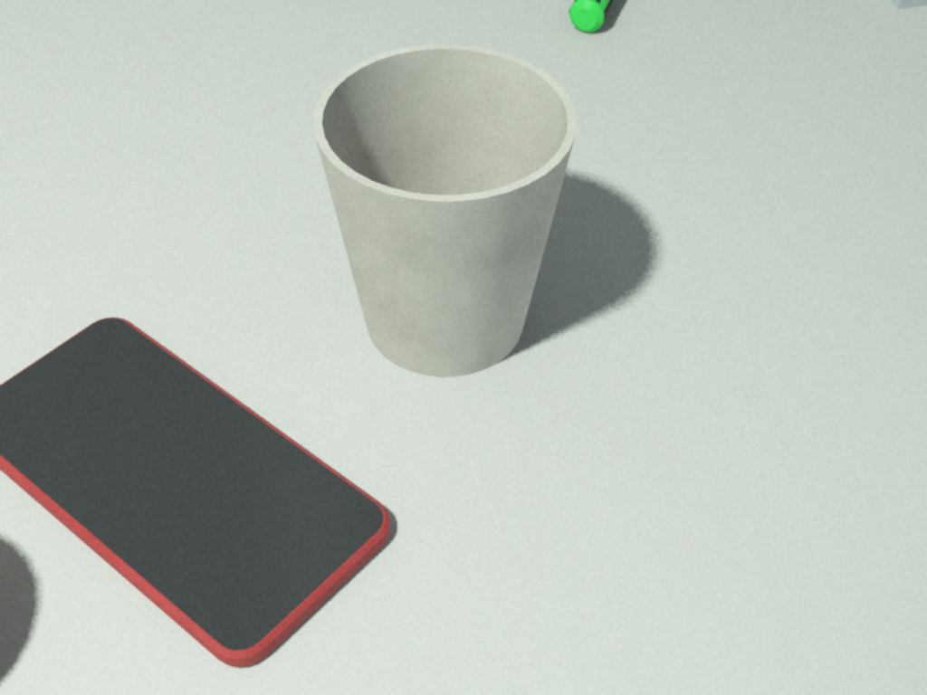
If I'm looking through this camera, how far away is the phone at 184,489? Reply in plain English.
Maybe 395 mm.
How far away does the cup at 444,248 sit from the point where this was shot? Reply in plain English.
Approximately 382 mm.
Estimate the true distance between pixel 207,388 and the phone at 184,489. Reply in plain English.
I get 45 mm.
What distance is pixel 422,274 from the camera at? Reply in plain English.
I'd estimate 394 mm.
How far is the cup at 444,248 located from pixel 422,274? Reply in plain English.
Looks like 16 mm.
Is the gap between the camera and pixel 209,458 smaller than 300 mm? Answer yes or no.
no
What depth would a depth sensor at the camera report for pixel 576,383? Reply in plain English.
Maybe 441 mm.
